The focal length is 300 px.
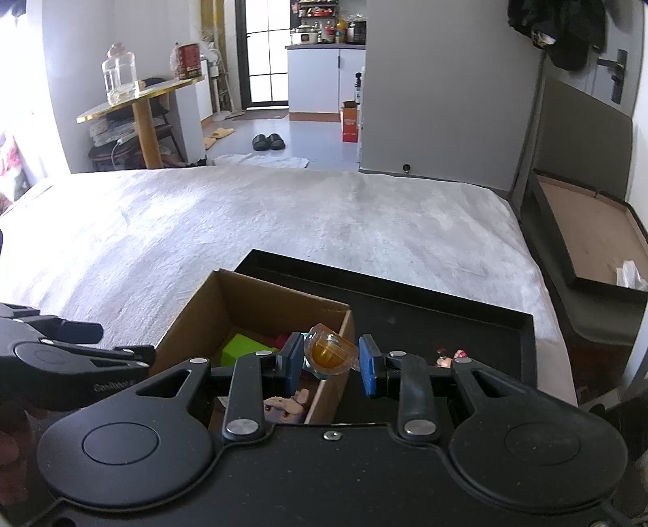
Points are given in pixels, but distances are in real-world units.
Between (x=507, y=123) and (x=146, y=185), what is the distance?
5.120 ft

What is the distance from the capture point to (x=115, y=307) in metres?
0.364

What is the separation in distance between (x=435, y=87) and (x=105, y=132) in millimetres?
1722

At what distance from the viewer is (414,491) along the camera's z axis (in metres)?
0.039

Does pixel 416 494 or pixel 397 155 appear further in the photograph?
pixel 397 155

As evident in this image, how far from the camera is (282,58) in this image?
242.4cm

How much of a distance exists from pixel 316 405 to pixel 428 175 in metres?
1.530

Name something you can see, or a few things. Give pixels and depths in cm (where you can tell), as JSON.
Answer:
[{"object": "cardboard box", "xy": [195, 320], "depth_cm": 27.2}, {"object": "glass jar", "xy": [120, 77]}, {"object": "green block", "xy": [239, 349]}, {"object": "white blanket", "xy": [284, 219], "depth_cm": 54.6}, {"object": "black tray", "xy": [466, 320], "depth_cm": 35.4}, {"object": "dark open storage box", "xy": [587, 243], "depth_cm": 47.0}]

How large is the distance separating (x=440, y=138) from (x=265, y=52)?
7.133 feet

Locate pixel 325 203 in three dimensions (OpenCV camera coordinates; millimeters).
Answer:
(-12, -125, 584)

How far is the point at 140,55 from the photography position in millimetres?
1161

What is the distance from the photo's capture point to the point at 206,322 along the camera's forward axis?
0.957 ft

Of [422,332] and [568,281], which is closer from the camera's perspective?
[422,332]

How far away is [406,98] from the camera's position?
1.256 meters

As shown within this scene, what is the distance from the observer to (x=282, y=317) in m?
0.300

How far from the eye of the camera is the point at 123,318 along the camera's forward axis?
351mm

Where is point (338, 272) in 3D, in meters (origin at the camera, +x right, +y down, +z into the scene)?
(0.009, 0.006, 0.385)

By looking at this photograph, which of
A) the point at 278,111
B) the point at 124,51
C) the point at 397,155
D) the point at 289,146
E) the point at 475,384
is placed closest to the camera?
the point at 475,384
